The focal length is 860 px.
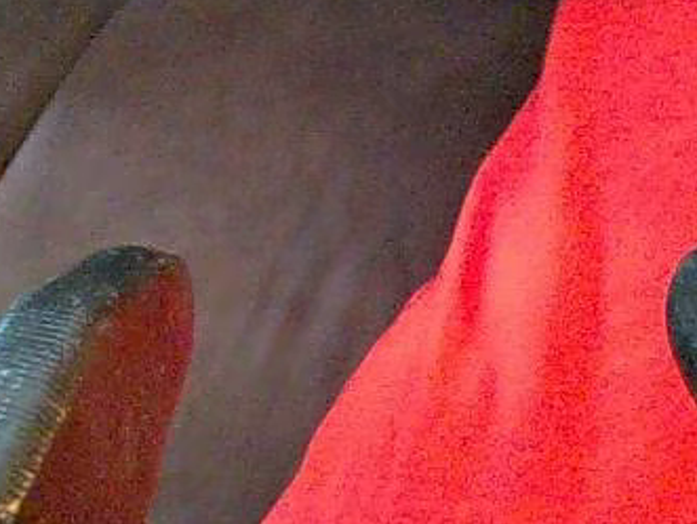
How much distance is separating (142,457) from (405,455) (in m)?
0.174

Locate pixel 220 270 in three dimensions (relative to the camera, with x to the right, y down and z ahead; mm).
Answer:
(-53, 3, 362)

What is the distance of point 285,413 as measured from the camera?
325 millimetres

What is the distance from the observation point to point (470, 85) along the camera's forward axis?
42.3 centimetres

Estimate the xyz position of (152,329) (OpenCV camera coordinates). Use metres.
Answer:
(-0.020, 0.007, 0.089)

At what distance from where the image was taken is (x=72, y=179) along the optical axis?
39.6 centimetres

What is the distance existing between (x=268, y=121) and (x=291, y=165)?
3.3cm

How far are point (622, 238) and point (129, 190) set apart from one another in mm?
222

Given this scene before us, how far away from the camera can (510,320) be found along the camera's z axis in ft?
0.874

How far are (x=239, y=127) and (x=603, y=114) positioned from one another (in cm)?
18.1

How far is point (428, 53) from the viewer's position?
43.7cm

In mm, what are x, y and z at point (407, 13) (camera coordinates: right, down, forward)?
(32, -135, 457)

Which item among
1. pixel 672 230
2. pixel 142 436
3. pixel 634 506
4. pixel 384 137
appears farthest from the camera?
pixel 384 137

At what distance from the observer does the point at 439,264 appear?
1.180 feet

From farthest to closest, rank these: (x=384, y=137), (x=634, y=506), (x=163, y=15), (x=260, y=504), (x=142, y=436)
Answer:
(x=163, y=15) → (x=384, y=137) → (x=260, y=504) → (x=634, y=506) → (x=142, y=436)

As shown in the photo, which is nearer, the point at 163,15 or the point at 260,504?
the point at 260,504

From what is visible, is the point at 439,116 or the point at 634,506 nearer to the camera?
the point at 634,506

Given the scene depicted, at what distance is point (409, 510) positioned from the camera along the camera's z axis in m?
0.241

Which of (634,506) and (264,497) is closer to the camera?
(634,506)

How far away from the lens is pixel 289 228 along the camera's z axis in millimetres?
374

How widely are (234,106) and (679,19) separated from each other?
21.0cm

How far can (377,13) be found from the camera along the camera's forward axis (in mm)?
458
